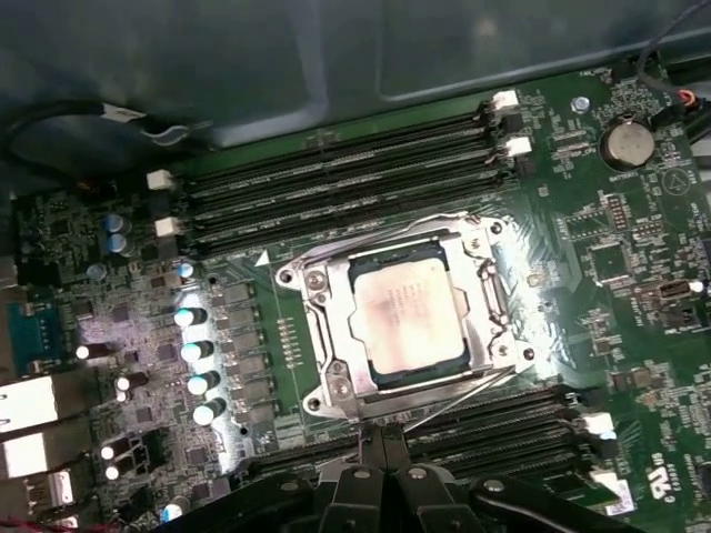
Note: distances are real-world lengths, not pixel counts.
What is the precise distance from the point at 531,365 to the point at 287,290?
0.361 feet

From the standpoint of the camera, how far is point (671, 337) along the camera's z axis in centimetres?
18.9

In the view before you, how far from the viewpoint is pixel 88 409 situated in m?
0.183

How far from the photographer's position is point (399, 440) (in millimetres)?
138

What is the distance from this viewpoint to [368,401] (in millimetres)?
186

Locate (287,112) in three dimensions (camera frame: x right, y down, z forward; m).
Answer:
(-0.028, -0.068, 0.188)

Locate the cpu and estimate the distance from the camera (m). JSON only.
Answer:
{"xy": [404, 314], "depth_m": 0.183}

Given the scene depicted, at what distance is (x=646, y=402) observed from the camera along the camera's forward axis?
18.6cm

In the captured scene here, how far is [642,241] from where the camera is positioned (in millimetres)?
193

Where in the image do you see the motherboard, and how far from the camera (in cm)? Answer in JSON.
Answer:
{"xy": [622, 277], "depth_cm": 19.2}

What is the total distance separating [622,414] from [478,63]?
16.0 cm

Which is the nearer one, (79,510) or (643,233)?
(79,510)

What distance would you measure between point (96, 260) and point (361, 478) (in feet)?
0.510

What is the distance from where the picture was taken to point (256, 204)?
19.5 centimetres

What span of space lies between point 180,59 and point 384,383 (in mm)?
140

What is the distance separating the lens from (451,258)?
0.187m

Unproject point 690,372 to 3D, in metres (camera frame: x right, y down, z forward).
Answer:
(0.145, 0.044, 0.188)
